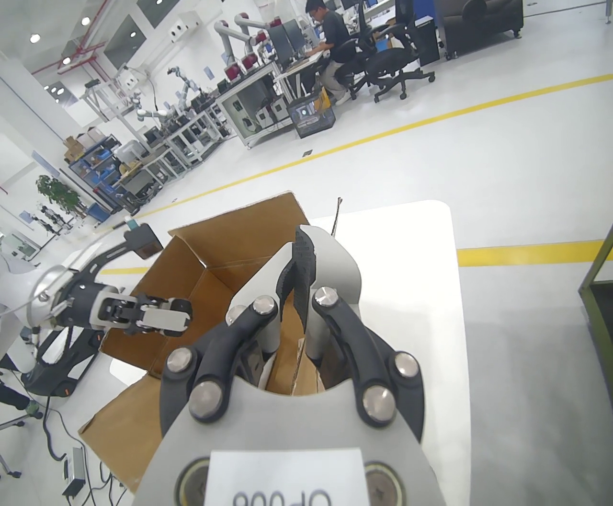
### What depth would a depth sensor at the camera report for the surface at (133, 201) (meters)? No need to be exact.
5.0m

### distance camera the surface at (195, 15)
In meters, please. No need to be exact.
4.5m

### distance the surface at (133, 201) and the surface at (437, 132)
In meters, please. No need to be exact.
5.7m

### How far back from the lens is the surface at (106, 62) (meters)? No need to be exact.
5.4m

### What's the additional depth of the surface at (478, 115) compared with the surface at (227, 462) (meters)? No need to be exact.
1.6m

